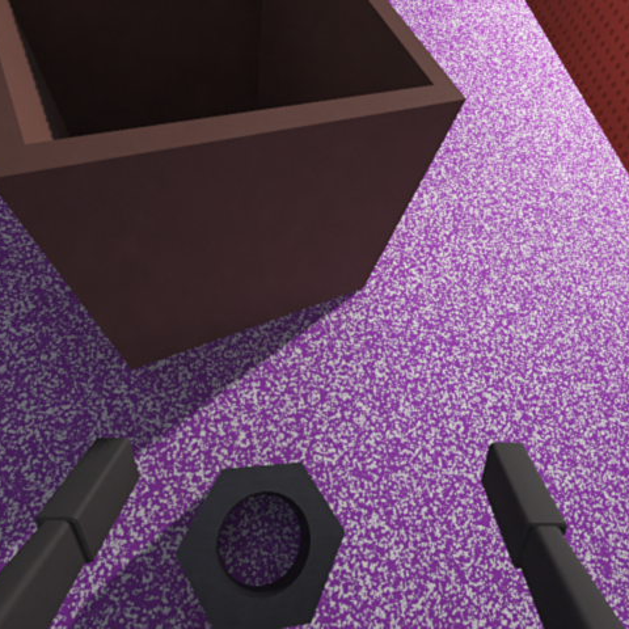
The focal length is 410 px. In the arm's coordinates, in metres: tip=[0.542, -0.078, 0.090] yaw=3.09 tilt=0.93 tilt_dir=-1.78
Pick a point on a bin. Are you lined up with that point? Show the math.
Bin: at (206, 188)
Going straight down, the gripper lands at: (302, 465)
Offset right in the image ≈ -0.029 m
Offset up in the image ≈ 0.046 m
Image right, in the arm's axes = (cos(yaw), sin(yaw)) = (cos(3.09), sin(3.09)) = (-0.999, 0.052)
Image up, in the arm's axes = (-sin(yaw), cos(yaw)) = (-0.052, -0.999)
Move = offset right × image right + offset up × image up = -0.029 × (-0.999, 0.052) + 0.046 × (-0.052, -0.999) = (0.027, -0.047) m
Target = tip + move = (0.542, -0.078) + (0.027, -0.047) = (0.569, -0.125) m
Length of the move = √(0.027² + (-0.047)²) = 0.054 m
Lined up (within 0.02 m)? 0.054 ≥ 0.02, so no
